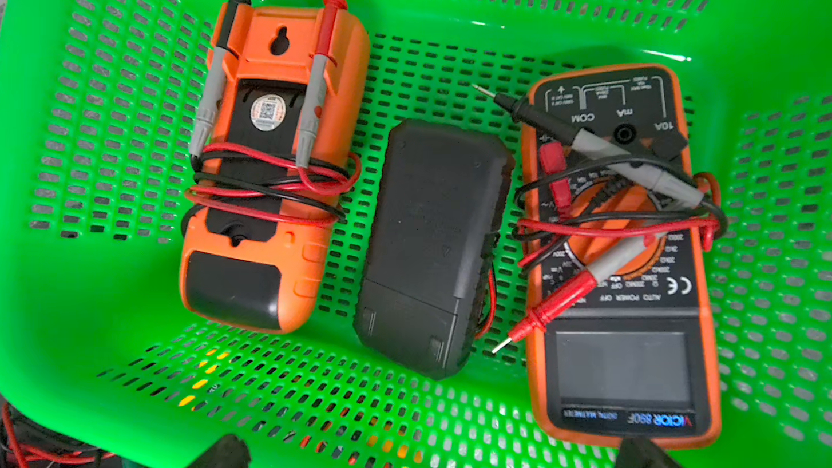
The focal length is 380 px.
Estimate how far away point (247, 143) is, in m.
0.21
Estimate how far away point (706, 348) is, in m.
0.17
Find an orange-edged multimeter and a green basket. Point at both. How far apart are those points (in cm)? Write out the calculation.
Orange-edged multimeter: pixel (256, 233), depth ~ 19.7 cm
Green basket: pixel (816, 7), depth ~ 16.0 cm
Offset in the image plane ~ 26.6 cm
Depth offset = 19.7 - 16.0 = 3.7 cm
Distance = sqrt(offset in the image plane**2 + depth offset**2) = sqrt(26.6**2 + 3.7**2) = 26.9 cm
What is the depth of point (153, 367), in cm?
18.5
